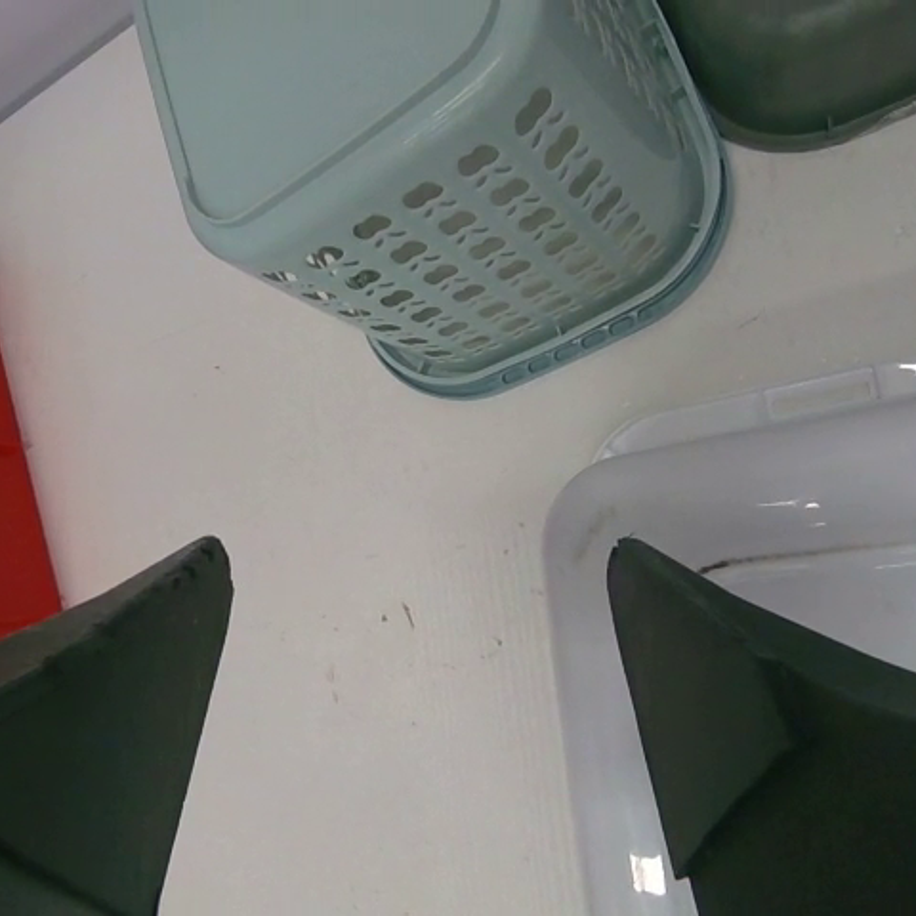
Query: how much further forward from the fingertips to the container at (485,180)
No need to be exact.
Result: Roughly 0.15 m ahead of the tips.
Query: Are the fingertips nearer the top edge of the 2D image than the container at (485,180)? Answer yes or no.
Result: No.
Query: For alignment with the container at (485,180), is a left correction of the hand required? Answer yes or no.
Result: no
